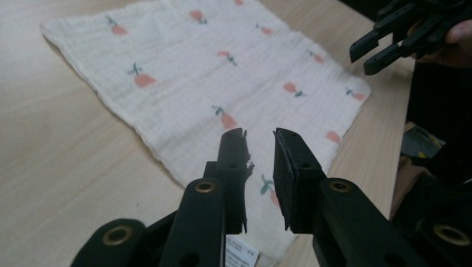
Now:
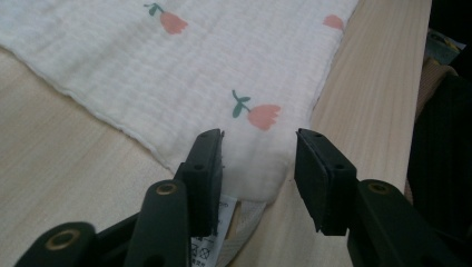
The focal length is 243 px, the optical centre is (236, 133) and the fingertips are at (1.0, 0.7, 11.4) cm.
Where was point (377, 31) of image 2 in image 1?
[364, 144]
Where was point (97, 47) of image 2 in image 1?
[181, 131]
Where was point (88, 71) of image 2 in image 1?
[173, 146]
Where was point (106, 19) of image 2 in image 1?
[188, 112]
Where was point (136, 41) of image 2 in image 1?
[204, 131]
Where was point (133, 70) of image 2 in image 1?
[199, 150]
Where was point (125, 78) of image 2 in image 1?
[194, 155]
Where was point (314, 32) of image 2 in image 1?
[319, 142]
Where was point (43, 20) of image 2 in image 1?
[152, 109]
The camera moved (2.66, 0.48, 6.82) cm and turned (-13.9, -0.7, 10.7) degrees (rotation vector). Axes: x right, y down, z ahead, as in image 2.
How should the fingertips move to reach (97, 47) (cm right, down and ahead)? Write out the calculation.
In image 1: (181, 131)
Lens distortion: small
With the camera's turn undone = (181, 131) rotated by (13.9, 0.7, -10.7) degrees = (178, 82)
Parallax in x = 178 − 97 = 81 px
Pixels from centre = 178 − 236 = -58 px
Depth = (focal length × move right − pixels from centre × move ahead) / parallax = (243 × 2.66 − (-58) × 6.82) / 81 = (646.38 − (-395.56)) / 81 = 1041.94 / 81 = 12.9 cm
Right of the camera = (x − centre x) × depth / focal length = (97 − 236) × 12.9 / 243 = -7.4 cm
Down from the camera = (y − centre y) × depth / focal length = (47 − 133) × 12.9 / 243 = -4.6 cm
Offset = (right, down, depth) − fingertips = (-7.4, -4.6, 12.9) − (1.0, 0.7, 11.4) = (-8.4, -5.3, 1.5) cm
If I closed now, would that point be between the fingertips? no
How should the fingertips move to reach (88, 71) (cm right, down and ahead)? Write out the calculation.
In image 1: (173, 146)
Lens distortion: small
With the camera's turn undone = (173, 146) rotated by (13.9, 0.7, -10.7) degrees = (173, 98)
Parallax in x = 173 − 88 = 85 px
Pixels from centre = 173 − 236 = -63 px
Depth = (focal length × move right − pixels from centre × move ahead) / parallax = (243 × 2.66 − (-63) × 6.82) / 85 = (646.38 − (-429.66)) / 85 = 1076.04 / 85 = 12.7 cm
Right of the camera = (x − centre x) × depth / focal length = (88 − 236) × 12.7 / 243 = -7.7 cm
Down from the camera = (y − centre y) × depth / focal length = (71 − 133) × 12.7 / 243 = -3.2 cm
Offset = (right, down, depth) − fingertips = (-7.7, -3.2, 12.7) − (1.0, 0.7, 11.4) = (-8.7, -3.9, 1.3) cm
If I closed now, would that point be between the fingertips? no
